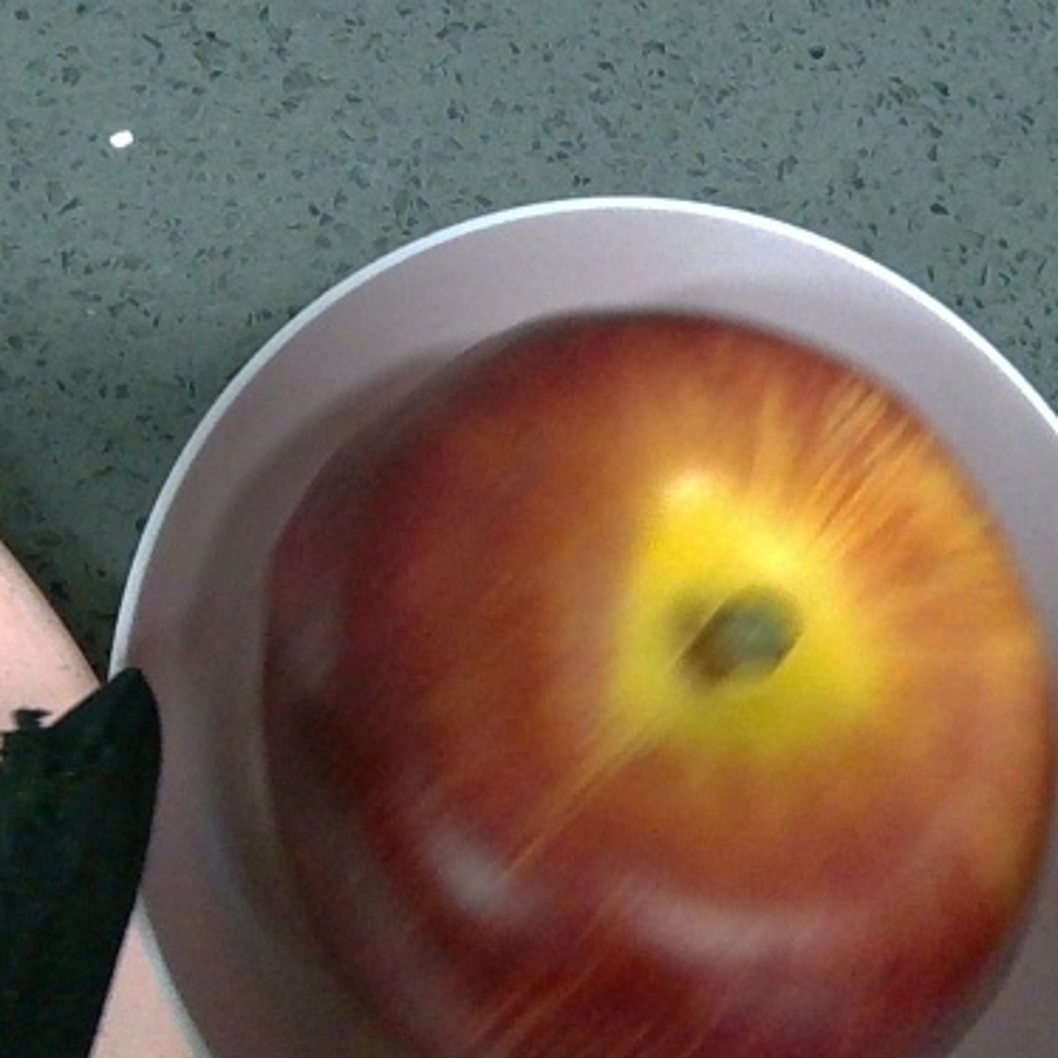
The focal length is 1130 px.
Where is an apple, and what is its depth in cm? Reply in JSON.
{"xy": [660, 722], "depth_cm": 8.9}
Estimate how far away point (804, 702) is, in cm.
9.2
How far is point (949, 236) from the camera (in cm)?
20.0
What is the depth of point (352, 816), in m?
0.090
